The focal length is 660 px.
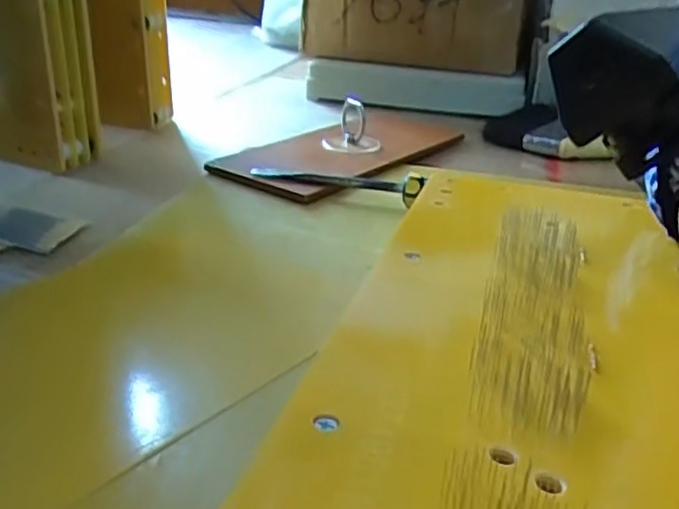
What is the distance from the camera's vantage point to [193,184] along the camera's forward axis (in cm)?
39.2

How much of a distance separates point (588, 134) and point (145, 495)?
16.4cm

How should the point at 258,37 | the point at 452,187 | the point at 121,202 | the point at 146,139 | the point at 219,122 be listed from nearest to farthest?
the point at 452,187
the point at 121,202
the point at 146,139
the point at 219,122
the point at 258,37

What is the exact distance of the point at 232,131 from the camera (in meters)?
0.714

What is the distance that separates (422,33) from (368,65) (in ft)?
0.188

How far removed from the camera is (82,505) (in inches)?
6.89

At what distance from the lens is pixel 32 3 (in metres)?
0.367

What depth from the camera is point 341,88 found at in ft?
1.966

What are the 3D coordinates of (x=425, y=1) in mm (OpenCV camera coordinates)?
(73, -217, 565)

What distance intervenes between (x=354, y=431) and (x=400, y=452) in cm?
1.1

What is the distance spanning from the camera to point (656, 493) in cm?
12.3

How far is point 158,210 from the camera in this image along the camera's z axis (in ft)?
1.167

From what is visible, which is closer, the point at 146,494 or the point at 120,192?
the point at 146,494

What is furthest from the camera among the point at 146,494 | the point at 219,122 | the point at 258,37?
the point at 258,37

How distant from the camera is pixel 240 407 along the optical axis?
0.695 ft

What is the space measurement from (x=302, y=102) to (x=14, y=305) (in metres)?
0.407

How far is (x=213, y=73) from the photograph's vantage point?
926 millimetres

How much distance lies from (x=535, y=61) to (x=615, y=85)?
0.396 metres

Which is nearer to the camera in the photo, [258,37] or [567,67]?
[567,67]

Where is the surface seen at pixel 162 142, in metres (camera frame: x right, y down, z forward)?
(-0.131, -0.083, 0.485)

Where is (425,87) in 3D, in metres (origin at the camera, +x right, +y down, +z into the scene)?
(0.074, -0.144, 0.566)

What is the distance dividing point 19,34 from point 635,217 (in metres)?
0.364

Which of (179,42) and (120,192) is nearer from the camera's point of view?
(120,192)
